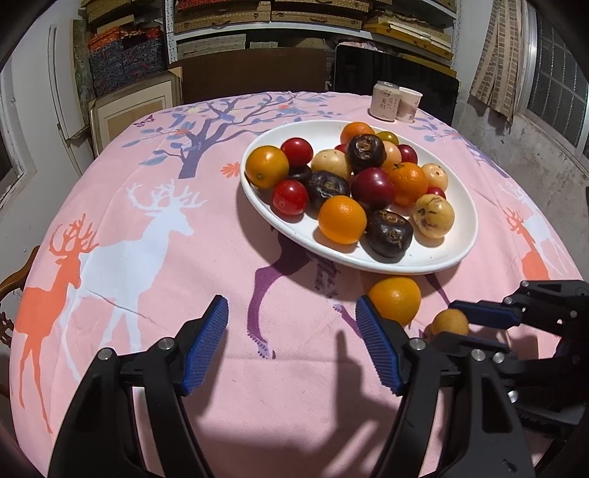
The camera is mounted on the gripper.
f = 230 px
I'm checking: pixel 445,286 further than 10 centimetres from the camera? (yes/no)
yes
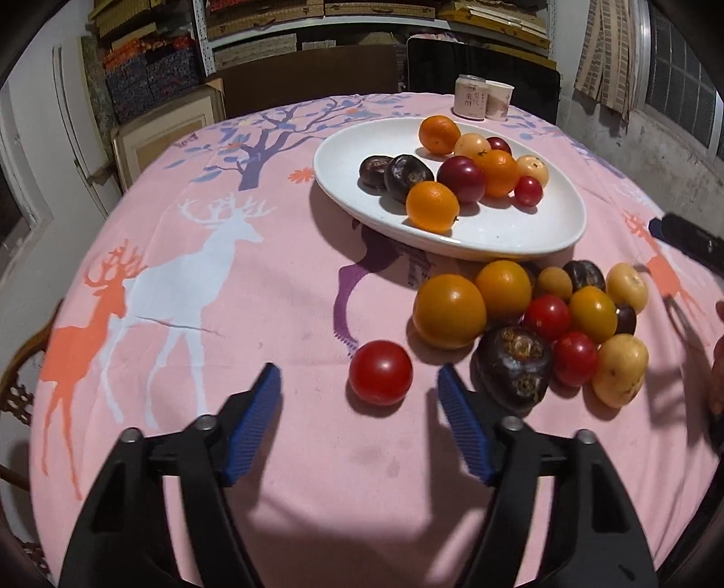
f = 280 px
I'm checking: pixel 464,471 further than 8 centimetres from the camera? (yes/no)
yes
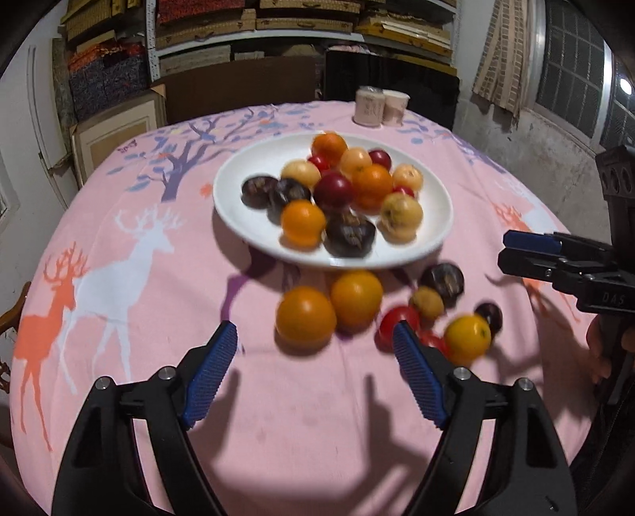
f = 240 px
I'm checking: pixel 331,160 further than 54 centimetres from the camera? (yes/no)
no
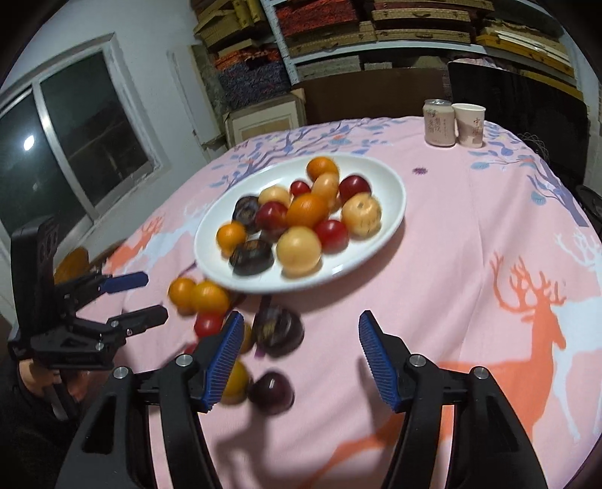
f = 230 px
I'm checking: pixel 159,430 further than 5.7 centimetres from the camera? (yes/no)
yes
